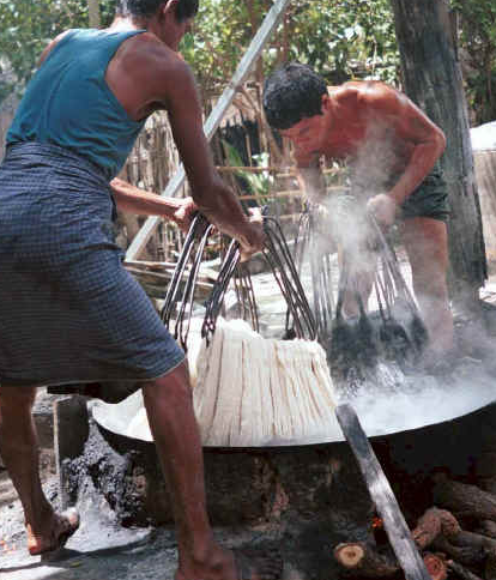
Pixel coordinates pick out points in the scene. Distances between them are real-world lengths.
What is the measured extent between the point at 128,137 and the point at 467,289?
4073mm

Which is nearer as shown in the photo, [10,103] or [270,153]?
[270,153]

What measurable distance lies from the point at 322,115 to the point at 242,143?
8.95m

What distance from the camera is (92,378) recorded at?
229 cm

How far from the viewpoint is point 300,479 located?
2615 mm

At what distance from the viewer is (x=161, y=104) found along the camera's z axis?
7.69 ft

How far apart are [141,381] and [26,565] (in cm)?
88

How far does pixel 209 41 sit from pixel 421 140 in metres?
6.05

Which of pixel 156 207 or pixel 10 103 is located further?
pixel 10 103

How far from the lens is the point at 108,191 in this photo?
2.40 meters

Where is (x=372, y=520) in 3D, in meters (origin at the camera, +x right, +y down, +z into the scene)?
(0.42, 0.78, 2.65)

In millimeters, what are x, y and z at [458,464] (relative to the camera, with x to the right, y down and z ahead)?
(754, 625, 2799)

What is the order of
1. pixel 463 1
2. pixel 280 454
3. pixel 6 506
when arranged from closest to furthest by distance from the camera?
pixel 280 454 → pixel 6 506 → pixel 463 1

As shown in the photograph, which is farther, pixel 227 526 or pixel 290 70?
pixel 290 70

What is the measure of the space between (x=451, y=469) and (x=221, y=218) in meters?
1.23

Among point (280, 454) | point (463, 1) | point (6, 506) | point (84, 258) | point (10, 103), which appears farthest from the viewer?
point (10, 103)

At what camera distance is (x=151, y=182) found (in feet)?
33.7

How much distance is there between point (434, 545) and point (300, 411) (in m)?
0.62

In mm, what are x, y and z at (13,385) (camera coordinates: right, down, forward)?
(-712, 289, 2371)

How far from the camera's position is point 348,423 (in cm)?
243

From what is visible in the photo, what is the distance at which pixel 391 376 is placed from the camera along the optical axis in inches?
140

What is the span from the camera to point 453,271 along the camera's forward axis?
5.90m

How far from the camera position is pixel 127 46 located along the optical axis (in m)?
2.25
